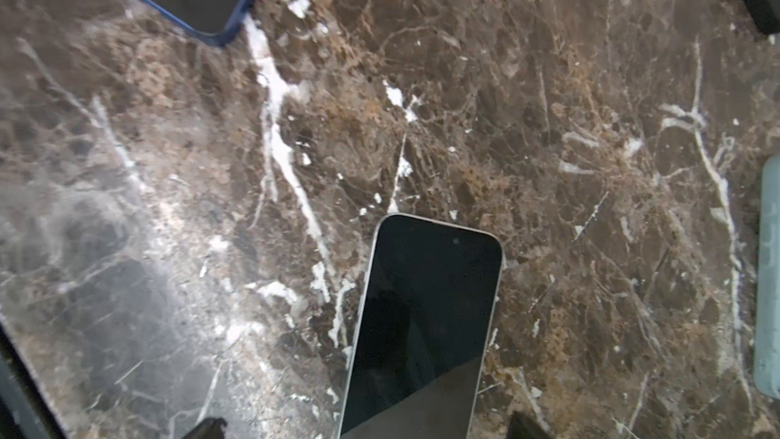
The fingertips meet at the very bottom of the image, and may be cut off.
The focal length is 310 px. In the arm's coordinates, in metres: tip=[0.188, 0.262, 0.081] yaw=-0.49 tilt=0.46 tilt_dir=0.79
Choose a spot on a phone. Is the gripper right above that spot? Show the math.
Phone: at (416, 361)
Spot straight below the gripper: (343, 353)
Gap right in the image ≈ 0.040 m
Gap up in the image ≈ -0.007 m
Image right, in the arm's axes = (cos(yaw), sin(yaw)) = (cos(-0.49), sin(-0.49)) = (0.882, -0.471)
Image up, in the arm's axes = (-sin(yaw), cos(yaw)) = (0.471, 0.882)
Move = gap right × image right + gap up × image up = 0.040 × (0.882, -0.471) + (-0.007) × (0.471, 0.882) = (0.032, -0.025) m
Target = tip + move = (0.188, 0.262) + (0.032, -0.025) = (0.220, 0.237) m
Length of the move = √(0.032² + (-0.025)²) = 0.041 m
Lined up (within 0.02 m)? 0.041 ≥ 0.02, so no
